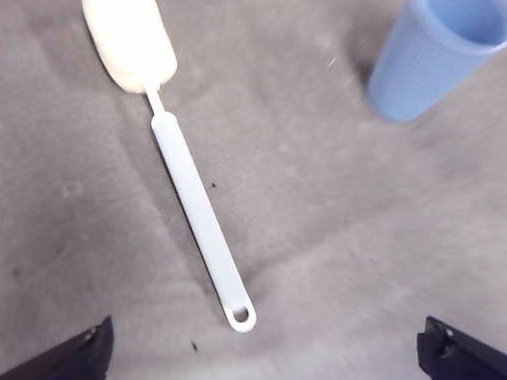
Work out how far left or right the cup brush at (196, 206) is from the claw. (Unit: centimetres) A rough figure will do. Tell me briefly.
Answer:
From here, 5 centimeters left.
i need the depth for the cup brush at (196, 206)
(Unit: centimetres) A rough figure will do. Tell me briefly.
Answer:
Roughly 32 centimeters from the viewpoint.
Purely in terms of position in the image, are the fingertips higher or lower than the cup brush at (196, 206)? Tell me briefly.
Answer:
The fingertips are lower in the image.
